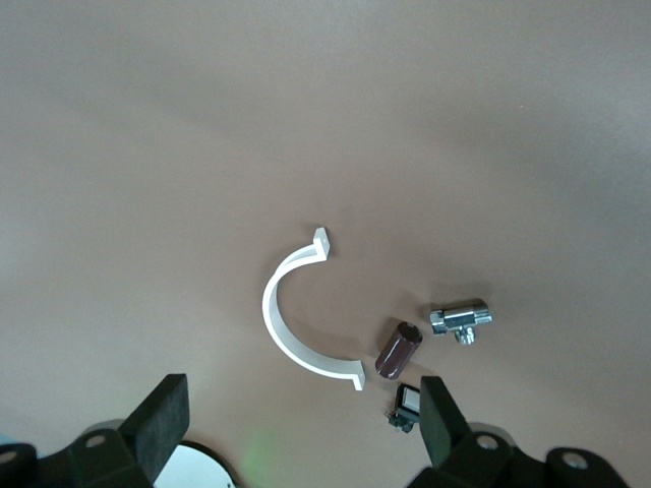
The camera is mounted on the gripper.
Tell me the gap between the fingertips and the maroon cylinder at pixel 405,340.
It's 0.262 m.
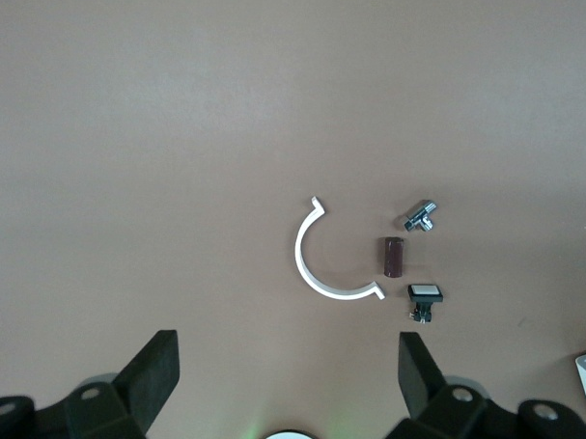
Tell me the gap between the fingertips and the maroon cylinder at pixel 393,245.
It's 0.449 m.
